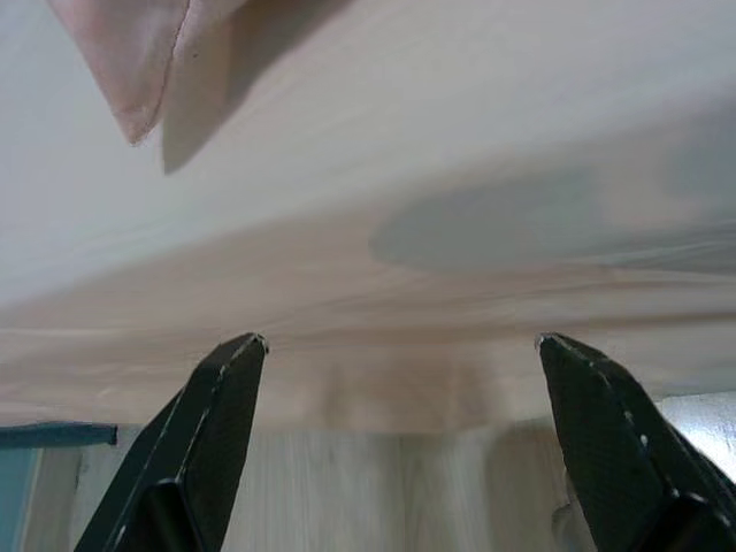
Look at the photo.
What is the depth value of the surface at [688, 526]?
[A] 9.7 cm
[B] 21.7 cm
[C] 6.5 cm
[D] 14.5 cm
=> C
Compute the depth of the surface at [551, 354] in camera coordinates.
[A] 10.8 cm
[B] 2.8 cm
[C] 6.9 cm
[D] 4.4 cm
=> A
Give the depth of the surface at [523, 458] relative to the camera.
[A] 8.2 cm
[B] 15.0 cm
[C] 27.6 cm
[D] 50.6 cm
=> D
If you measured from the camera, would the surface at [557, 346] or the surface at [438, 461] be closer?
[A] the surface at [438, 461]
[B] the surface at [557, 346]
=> B
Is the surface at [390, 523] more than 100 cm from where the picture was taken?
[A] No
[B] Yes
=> A
